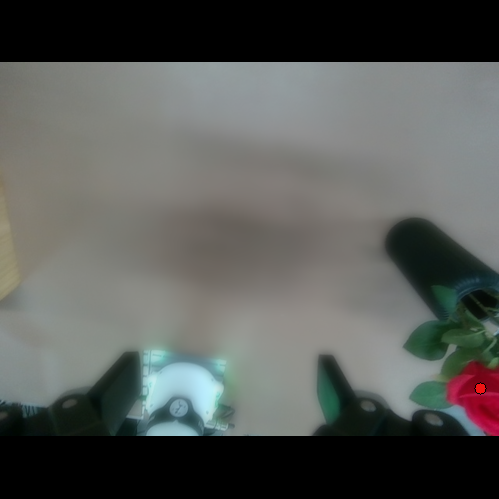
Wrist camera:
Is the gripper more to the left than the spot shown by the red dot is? yes
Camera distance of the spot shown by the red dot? 289 millimetres
